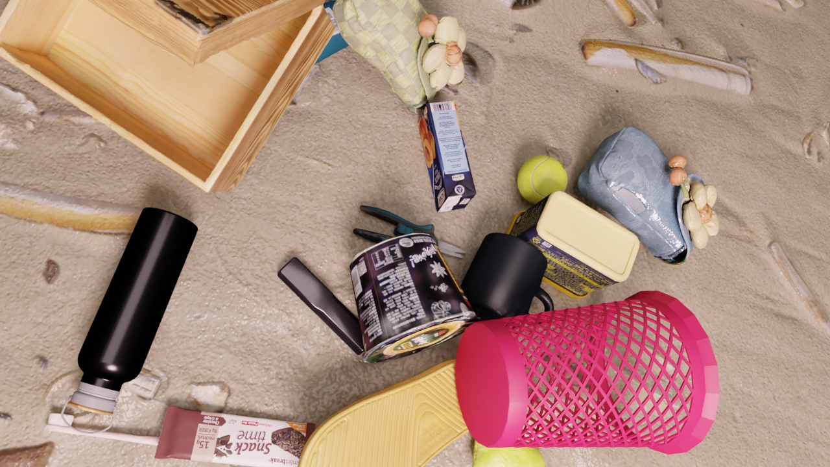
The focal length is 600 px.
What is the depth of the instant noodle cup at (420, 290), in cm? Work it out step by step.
Opposite edges: (362, 357), (475, 314)
Real size across the line of sight: about 13.7 cm
Size in pixels = sqrt((475 - 362)^2 + (357 - 314)^2) = 121 px
Distance = focal length * real size / size in pixels = 600 * 13.7 / 121 = 67.9 cm
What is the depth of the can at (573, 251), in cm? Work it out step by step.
Opposite edges: (515, 214), (625, 280)
Real size across the line of sight: about 16.1 cm
Size in pixels = sqrt((625 - 515)^2 + (280 - 214)^2) = 128 px
Distance = focal length * real size / size in pixels = 600 * 16.1 / 128 = 75.5 cm
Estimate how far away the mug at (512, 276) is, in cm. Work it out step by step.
Opposite edges: (464, 294), (548, 294)
Real size across the line of sight: about 10.3 cm
Size in pixels = 548 - 464 = 84 px
Distance = focal length * real size / size in pixels = 600 * 10.3 / 84 = 73.6 cm
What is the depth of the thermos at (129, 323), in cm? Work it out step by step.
Opposite edges: (170, 212), (88, 412)
Real size across the line of sight: about 22.5 cm
Size in pixels = sqrt((170 - 88)^2 + (412 - 212)^2) = 216 px
Distance = focal length * real size / size in pixels = 600 * 22.5 / 216 = 62.5 cm
